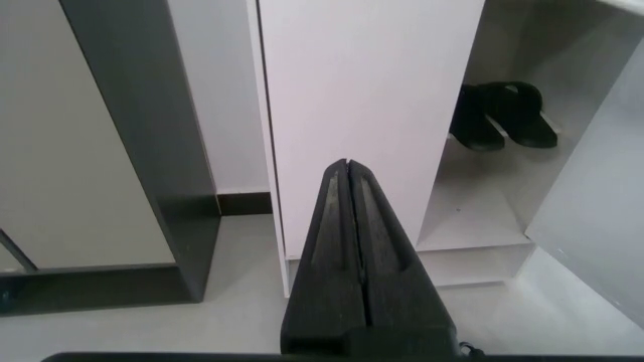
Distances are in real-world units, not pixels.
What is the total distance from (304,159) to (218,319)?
39.2cm

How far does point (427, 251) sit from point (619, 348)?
37.6 centimetres

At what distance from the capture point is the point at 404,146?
17.83 inches

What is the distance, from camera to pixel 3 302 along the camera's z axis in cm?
62.0

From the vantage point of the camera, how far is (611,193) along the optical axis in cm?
46.1

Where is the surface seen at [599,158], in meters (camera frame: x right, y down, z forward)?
(0.401, -0.040, 0.463)

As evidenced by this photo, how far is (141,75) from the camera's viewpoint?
0.454 m

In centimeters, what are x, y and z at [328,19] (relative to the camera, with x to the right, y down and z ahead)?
(0.8, -17.8, 34.7)

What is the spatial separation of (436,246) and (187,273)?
459 mm

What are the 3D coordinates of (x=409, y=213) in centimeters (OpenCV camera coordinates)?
(14.5, 4.6, 53.4)

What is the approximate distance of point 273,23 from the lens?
345 millimetres

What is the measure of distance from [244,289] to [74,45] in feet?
1.682

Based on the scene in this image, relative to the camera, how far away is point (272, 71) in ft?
1.231

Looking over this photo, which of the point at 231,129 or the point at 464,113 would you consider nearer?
the point at 464,113

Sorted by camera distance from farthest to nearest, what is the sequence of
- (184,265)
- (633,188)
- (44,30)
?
(184,265)
(633,188)
(44,30)

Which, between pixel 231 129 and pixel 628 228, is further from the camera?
pixel 231 129

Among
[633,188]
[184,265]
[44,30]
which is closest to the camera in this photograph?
[44,30]

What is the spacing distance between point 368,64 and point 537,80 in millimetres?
383

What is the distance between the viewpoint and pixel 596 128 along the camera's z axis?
0.460m

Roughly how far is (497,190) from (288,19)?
1.877 feet

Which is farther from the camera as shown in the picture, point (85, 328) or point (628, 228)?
point (85, 328)

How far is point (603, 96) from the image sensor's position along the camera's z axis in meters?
0.447

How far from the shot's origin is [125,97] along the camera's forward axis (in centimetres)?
41.2
